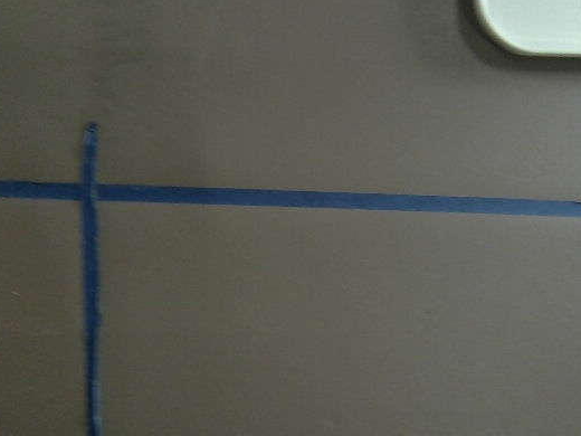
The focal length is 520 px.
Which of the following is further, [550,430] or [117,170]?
[550,430]

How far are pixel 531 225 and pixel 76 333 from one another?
0.285m

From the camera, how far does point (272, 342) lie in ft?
1.026

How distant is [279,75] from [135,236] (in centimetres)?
12.7

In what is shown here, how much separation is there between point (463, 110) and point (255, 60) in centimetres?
13.0

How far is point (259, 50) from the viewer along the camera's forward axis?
31.0 cm

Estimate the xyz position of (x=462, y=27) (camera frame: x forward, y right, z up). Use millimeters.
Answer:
(319, 105, 117)

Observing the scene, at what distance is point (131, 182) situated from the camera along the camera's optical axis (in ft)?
1.002

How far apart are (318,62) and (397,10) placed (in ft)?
0.188

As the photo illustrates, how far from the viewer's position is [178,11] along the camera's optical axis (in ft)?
1.004

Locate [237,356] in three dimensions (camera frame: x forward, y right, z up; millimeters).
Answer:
(311, -32, -83)

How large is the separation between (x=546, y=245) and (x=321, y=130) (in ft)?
0.532

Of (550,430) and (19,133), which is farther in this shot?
(550,430)

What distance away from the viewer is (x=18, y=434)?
299 mm

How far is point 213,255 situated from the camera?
309 mm

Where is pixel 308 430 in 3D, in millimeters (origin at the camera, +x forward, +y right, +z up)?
(315, 11, -131)

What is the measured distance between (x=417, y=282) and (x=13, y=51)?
10.63 inches

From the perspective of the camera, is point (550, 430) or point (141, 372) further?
point (550, 430)

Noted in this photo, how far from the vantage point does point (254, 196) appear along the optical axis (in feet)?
1.018

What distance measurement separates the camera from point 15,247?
300 mm

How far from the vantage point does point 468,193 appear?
322 mm
